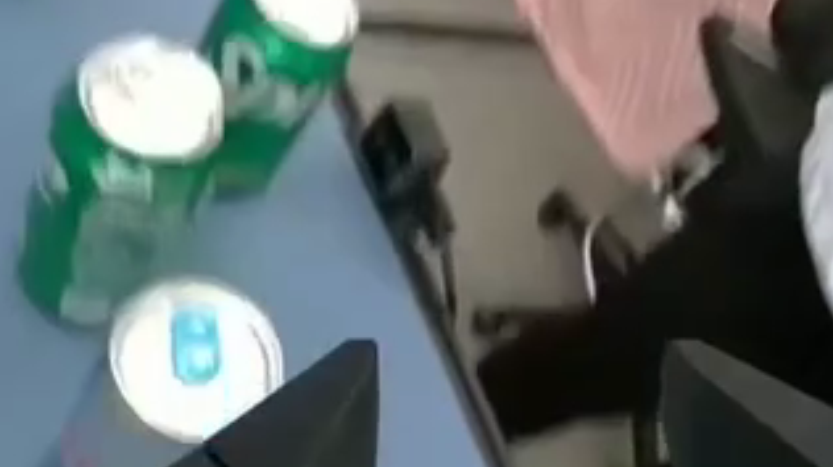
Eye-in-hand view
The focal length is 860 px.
**Question:** How wide must the gripper open to fit around the green can located at (122,186)?
**Answer:** 56 mm

